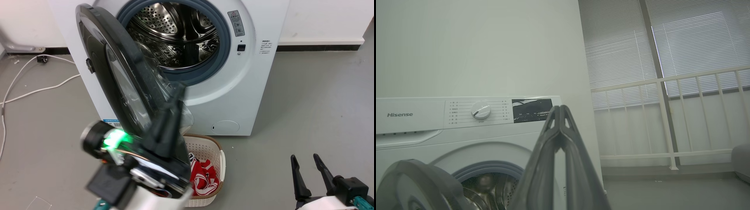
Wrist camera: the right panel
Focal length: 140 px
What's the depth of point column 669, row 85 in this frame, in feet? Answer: Close to 5.0 feet.
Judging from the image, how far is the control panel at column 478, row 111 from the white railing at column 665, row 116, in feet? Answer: Estimated: 5.8 feet.
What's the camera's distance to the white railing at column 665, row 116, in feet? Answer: 5.0 feet, roughly.
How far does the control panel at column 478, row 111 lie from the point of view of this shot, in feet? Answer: 1.5 feet or so.
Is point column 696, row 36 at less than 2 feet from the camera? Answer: Nope.
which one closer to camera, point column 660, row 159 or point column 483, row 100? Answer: Point column 483, row 100, I think.
